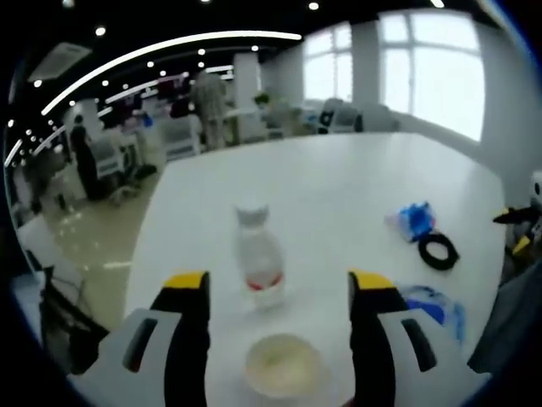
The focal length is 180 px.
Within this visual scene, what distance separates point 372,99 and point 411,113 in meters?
0.736

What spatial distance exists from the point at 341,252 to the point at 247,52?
6043 millimetres

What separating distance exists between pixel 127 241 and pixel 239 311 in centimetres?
184.3

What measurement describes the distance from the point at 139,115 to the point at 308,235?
347.2cm

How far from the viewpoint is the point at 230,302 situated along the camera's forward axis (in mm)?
241

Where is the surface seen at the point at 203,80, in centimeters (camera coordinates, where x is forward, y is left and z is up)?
(184.3, 89.9, 158.4)

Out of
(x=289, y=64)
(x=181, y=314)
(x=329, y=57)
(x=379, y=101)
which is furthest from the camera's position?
(x=289, y=64)

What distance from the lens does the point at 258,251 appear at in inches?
6.69

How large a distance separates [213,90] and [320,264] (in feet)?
8.015

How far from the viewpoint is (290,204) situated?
452mm

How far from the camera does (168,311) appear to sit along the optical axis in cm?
6.4

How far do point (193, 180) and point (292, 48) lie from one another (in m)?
5.170

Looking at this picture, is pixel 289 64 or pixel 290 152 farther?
pixel 289 64

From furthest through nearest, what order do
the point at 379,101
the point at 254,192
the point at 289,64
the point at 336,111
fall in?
the point at 289,64, the point at 379,101, the point at 336,111, the point at 254,192

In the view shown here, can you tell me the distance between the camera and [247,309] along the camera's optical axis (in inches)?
9.11

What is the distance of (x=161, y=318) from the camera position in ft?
0.188

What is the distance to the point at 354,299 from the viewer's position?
0.258 feet

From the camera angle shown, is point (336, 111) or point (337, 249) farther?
point (336, 111)

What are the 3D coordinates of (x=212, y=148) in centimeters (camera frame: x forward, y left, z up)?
(238.1, 82.6, 76.2)

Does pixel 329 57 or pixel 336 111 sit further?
pixel 329 57

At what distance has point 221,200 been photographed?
0.485 m

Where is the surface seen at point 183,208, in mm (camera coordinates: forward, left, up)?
(459, 241, -15)

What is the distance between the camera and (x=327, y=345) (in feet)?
0.571
